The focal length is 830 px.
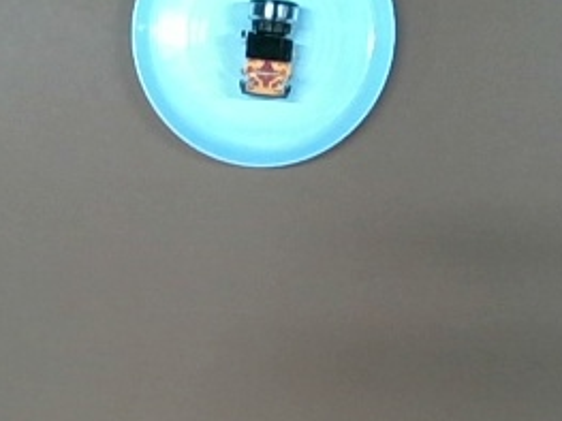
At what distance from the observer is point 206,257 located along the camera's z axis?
0.62m

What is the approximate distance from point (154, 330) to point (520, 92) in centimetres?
32.3

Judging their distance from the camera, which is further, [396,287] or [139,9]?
[396,287]

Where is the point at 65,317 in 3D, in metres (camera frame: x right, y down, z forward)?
(-0.166, 0.082, 0.628)

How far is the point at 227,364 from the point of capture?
2.081ft

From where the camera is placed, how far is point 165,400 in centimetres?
63.7

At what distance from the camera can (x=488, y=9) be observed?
606mm

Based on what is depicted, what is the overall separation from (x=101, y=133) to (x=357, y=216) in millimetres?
200

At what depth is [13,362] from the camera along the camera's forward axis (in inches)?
24.85

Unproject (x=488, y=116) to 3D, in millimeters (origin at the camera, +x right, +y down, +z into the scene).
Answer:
(150, -68, 615)

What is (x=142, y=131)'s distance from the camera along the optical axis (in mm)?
612

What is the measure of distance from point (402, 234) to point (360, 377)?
0.378 feet

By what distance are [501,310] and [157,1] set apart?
342 millimetres

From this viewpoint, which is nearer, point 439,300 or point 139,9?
point 139,9

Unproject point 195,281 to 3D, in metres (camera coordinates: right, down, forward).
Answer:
(-0.065, 0.054, 0.626)

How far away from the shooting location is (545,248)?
0.63 metres

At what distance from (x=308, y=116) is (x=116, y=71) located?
0.14m

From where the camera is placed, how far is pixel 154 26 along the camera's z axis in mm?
592

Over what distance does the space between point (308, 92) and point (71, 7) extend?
183 millimetres

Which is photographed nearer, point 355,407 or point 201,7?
point 201,7

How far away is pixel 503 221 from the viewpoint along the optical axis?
0.62 m
